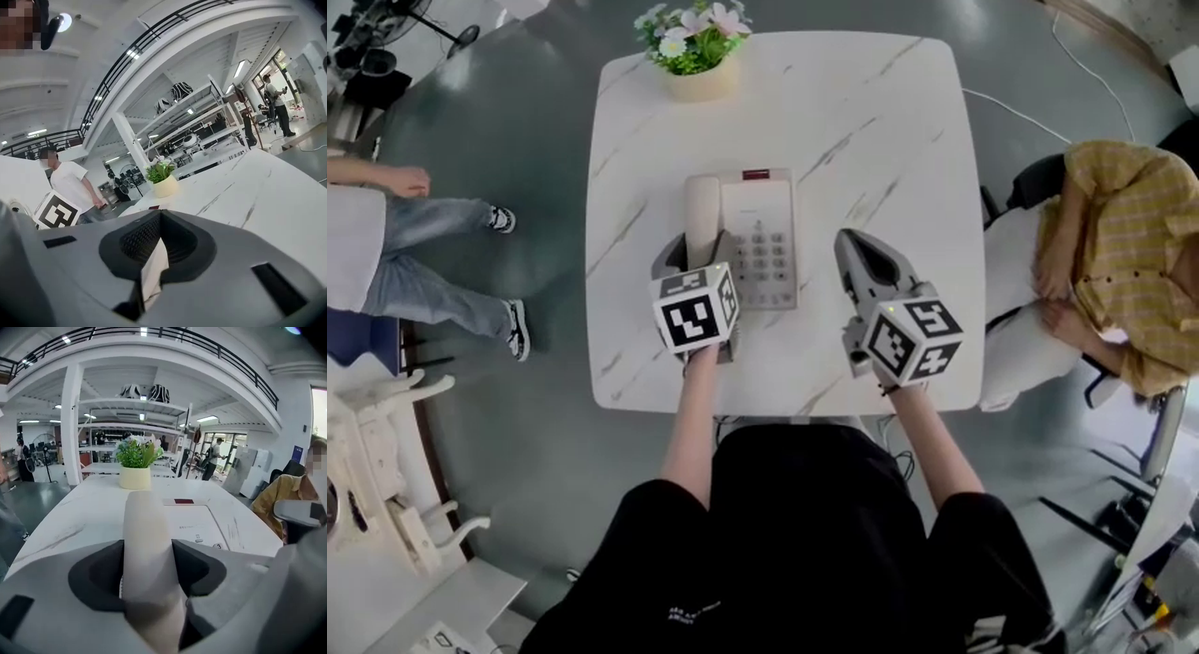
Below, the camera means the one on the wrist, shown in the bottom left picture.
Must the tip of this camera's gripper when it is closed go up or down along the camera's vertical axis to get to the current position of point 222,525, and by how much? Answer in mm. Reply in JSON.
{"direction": "down", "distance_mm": 44}

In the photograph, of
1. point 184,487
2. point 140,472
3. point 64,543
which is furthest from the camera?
point 184,487

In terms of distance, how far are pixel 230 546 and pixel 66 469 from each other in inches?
90.76

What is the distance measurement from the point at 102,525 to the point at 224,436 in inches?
224.83

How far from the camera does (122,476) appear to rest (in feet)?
1.02

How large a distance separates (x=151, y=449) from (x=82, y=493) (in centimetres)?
27.4

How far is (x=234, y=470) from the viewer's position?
3191 mm

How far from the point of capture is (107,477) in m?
0.39

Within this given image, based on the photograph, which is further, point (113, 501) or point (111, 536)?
point (113, 501)

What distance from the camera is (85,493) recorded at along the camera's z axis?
0.26 metres

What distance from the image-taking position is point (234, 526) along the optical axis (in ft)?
0.82

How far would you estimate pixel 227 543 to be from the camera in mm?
193

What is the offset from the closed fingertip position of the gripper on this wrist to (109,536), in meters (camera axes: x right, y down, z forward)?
(-0.094, 0.037, 0.049)

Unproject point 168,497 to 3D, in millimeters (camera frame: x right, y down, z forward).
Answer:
(17, 25, 329)

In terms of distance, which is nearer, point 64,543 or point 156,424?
point 64,543

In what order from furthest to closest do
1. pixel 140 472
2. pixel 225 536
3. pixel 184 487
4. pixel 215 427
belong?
pixel 215 427, pixel 184 487, pixel 140 472, pixel 225 536

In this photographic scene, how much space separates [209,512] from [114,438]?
6.68 meters

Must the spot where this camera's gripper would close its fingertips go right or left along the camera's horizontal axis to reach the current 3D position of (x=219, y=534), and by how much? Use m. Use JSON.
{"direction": "right", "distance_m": 0.152}

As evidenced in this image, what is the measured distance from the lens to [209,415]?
3115mm

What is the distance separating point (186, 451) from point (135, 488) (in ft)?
8.35

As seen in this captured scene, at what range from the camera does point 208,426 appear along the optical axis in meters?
4.43

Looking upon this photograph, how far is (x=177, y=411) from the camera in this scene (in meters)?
1.50

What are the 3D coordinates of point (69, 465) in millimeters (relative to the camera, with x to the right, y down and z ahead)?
(-1708, -480, 1238)

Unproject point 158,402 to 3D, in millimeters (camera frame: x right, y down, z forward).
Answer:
(-36, -1373, 1199)

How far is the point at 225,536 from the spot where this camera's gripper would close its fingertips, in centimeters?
20.5

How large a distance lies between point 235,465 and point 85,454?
4.66 metres

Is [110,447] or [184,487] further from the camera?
[110,447]
